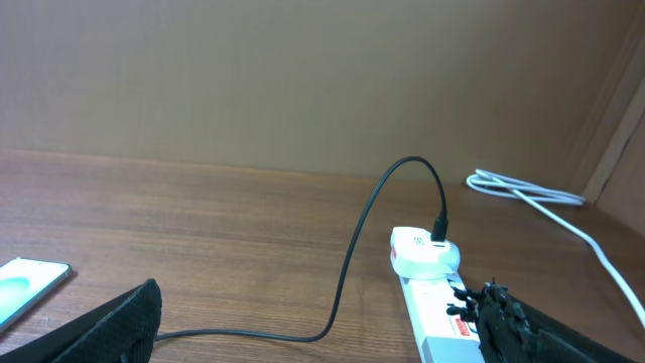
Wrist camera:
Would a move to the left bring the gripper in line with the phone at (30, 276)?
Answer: Yes
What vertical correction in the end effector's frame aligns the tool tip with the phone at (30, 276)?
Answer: 14.9 cm down
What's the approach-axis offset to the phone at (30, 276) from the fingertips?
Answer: 17.8 cm
